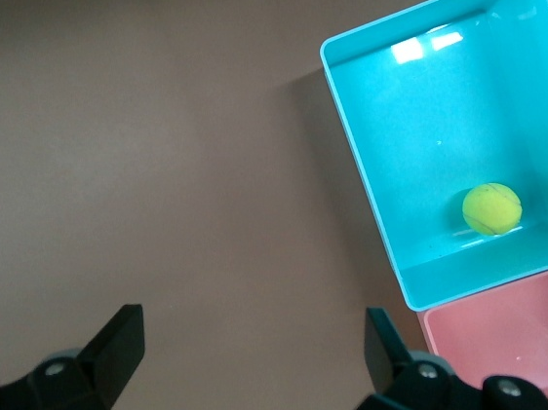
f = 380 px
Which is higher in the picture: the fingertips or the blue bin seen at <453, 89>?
the blue bin seen at <453, 89>
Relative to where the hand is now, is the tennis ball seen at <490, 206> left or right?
right
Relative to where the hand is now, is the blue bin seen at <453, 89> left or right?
right
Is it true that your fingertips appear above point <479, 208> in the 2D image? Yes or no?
no
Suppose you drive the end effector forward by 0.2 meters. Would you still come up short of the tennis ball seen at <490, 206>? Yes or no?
yes
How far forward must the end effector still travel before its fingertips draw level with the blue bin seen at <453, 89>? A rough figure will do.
approximately 14 inches
